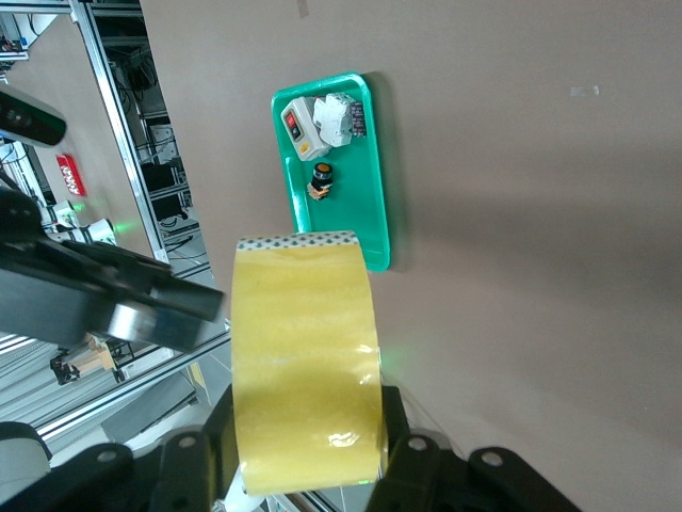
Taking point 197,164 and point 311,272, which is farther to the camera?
point 197,164

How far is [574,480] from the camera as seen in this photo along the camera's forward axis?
0.622 meters

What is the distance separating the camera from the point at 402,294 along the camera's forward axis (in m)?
0.763

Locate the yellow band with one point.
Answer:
[307,362]

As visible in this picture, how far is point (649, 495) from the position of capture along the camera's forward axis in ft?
1.786

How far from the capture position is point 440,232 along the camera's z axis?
0.647m

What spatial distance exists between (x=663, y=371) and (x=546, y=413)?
7.33 inches

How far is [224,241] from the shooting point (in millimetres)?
1269

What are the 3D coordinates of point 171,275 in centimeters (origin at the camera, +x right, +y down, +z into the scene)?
(-10.1, 1.1, 24.2)

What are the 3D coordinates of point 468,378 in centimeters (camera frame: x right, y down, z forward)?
(21.6, 20.8, 71.1)

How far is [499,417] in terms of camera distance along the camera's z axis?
27.19 inches

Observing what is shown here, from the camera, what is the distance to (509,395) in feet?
2.155

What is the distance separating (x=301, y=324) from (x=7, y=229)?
166 mm

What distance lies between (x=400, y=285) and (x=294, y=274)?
61.4 cm

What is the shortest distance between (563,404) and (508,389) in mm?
83

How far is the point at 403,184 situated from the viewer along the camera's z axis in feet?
2.193

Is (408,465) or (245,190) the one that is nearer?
(408,465)

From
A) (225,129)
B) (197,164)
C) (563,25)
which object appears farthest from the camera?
(197,164)
